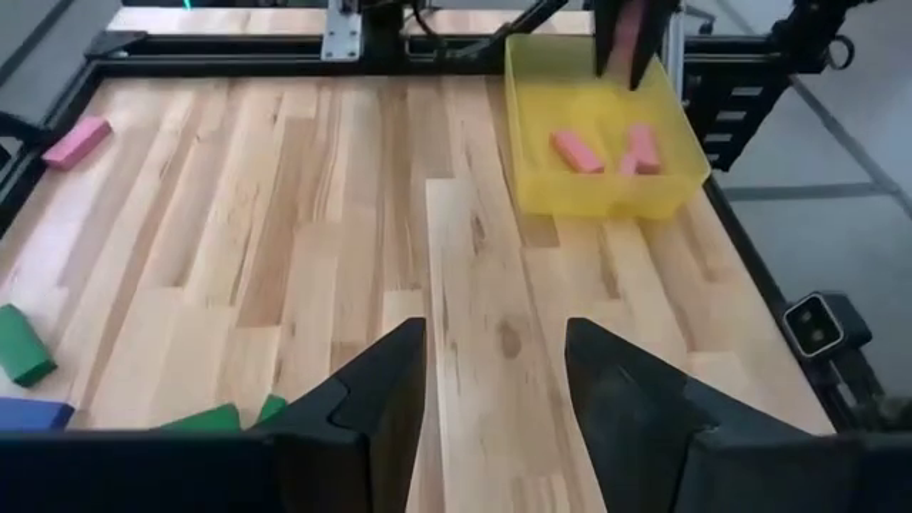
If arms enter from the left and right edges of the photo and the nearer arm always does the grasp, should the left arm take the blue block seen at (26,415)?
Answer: Yes.
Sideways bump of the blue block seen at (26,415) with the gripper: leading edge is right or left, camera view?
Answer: Left.
